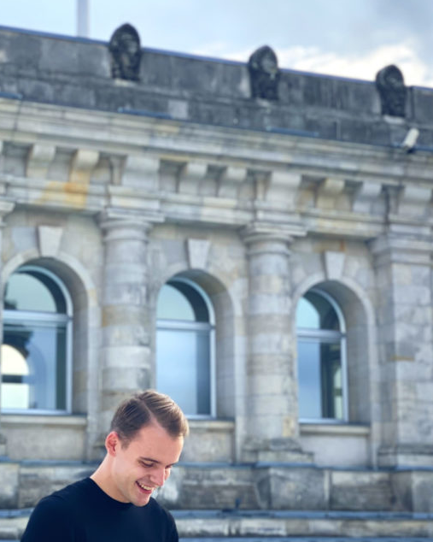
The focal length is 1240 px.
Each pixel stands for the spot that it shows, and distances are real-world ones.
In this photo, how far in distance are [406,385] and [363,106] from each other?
6016 mm

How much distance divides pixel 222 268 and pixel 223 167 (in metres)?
2.01

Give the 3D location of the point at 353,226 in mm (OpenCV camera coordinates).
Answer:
(2781, -915, 25465)

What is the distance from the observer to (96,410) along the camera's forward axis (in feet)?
75.0

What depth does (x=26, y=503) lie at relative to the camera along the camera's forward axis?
70.7 ft

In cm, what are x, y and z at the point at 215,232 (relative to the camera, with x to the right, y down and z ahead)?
(-2, -75, 2456)

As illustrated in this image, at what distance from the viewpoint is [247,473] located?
2347cm

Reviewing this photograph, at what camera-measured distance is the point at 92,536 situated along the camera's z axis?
4.52m

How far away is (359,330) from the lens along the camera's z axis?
1012 inches

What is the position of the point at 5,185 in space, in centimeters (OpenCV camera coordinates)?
(-379, -153, 2220)

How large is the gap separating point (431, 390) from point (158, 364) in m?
5.57

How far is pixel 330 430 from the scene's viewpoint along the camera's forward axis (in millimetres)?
24844

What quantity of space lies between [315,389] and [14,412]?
6.54 metres

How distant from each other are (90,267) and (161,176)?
2236mm

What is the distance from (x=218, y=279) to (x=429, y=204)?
504 cm

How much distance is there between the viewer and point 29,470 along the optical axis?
855 inches

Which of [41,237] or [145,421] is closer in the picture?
[145,421]

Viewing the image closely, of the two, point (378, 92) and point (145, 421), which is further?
point (378, 92)

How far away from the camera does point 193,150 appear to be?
916 inches

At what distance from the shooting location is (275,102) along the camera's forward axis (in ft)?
83.4
